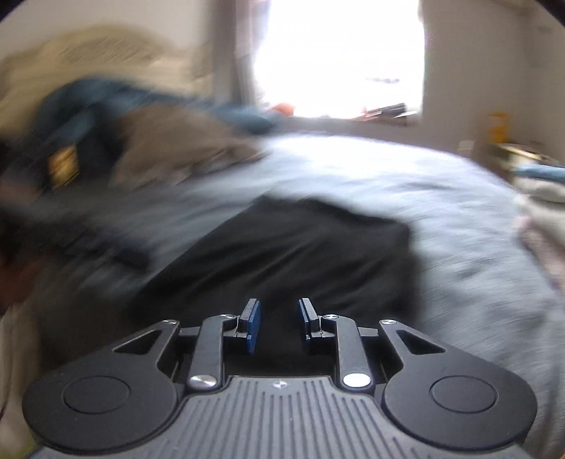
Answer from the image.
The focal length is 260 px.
is the point at (308,221) closer than 0.7 m to the camera
Format: JSON

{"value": true}

is the point at (377,347) closer than 0.17 m to the camera
Format: JSON

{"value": true}

is the point at (335,250) closer than 0.1 m to the camera
Format: JSON

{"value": false}

is the point at (450,136) closer than 3 m to the camera
Format: JSON

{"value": true}

is the point at (263,36) closer than 4 m to the camera
Format: JSON

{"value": true}

is the point at (399,34) closer than 0.8 m to the camera
Format: JSON

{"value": false}

